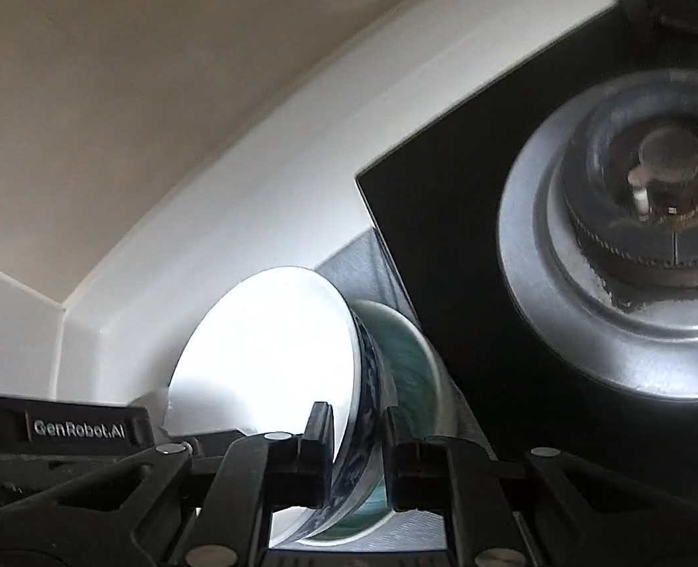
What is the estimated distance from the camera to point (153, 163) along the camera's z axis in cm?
41.6

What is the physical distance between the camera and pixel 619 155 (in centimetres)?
21.3

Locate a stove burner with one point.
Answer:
(676, 225)

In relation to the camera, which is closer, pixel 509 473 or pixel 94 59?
pixel 509 473

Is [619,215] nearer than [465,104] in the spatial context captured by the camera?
Yes

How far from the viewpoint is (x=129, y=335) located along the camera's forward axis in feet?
1.58

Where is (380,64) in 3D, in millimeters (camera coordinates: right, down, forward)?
(26, -184, 388)

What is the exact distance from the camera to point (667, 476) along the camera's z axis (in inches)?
6.49

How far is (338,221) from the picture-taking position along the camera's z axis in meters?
0.36

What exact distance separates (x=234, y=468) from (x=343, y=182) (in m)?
0.32

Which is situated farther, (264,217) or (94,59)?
(264,217)

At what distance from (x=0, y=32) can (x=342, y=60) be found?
290 millimetres

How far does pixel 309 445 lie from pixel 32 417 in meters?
0.09

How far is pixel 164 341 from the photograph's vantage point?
43.2cm

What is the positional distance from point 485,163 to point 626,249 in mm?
134

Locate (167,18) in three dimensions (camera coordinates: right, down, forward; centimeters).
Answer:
(-14.0, -20.5, 32.6)

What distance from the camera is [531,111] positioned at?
0.30 m

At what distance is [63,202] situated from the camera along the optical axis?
1.362ft
